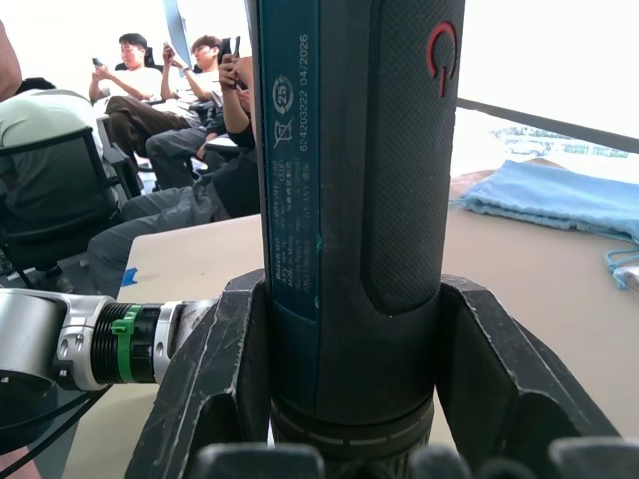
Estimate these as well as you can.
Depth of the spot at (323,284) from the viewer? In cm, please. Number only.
6.8
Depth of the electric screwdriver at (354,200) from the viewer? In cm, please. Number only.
6.3
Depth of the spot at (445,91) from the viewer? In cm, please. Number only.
6.2
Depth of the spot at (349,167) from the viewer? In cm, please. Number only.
6.1
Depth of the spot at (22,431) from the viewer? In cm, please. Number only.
27.3
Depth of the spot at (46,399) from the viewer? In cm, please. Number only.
26.6
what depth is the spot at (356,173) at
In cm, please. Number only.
6.1
